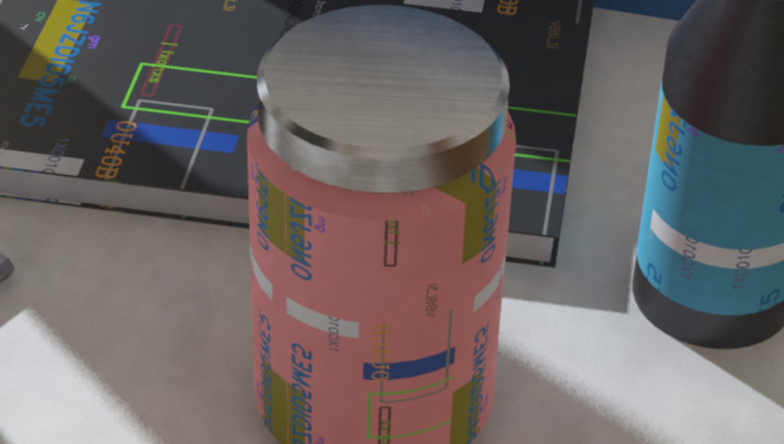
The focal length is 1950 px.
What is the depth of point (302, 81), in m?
0.510
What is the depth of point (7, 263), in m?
0.628
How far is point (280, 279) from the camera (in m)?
0.529
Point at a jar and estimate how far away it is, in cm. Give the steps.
Pixel: (378, 228)
Endpoints: (250, 224), (508, 224)
Apparent span = 508 - 250 = 258 px
True span ≈ 7.0 cm
Distance = focal length * true span / apparent span = 1950 * 7.0 / 258 = 52.9 cm
